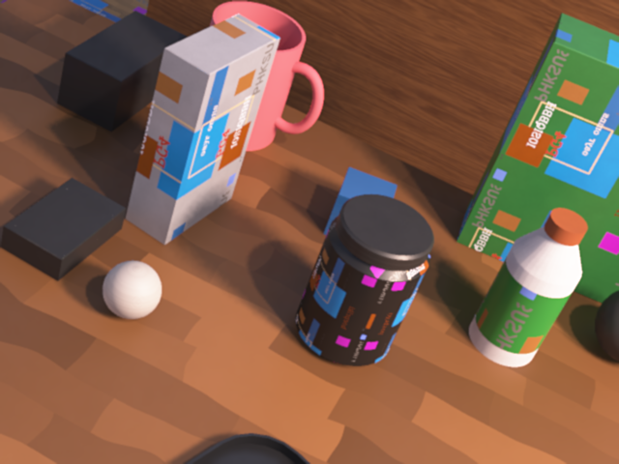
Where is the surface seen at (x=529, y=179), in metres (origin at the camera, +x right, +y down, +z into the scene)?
(0.191, -0.046, 0.925)

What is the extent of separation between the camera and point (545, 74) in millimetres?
869

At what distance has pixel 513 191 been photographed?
93.6cm

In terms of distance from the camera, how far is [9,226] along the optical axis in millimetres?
794

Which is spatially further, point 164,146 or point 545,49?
point 545,49

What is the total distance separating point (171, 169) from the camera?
0.823 metres

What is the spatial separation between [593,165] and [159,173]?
36.5 centimetres

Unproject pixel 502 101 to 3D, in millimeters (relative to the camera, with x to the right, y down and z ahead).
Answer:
(243, -165, 1338)

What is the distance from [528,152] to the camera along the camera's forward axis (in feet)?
2.989

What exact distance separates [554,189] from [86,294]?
1.342 ft

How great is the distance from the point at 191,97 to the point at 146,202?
11.3 centimetres

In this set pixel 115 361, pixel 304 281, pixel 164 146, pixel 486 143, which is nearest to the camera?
pixel 115 361

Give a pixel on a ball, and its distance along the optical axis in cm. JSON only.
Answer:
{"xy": [132, 289], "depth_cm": 76.2}

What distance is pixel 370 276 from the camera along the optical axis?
75.4 cm

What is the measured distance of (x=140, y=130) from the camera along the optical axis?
97.6 cm

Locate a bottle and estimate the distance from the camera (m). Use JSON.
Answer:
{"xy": [530, 290], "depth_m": 0.822}

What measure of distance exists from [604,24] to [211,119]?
2.044 ft

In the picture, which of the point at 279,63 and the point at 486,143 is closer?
the point at 279,63

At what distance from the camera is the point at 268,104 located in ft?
3.186
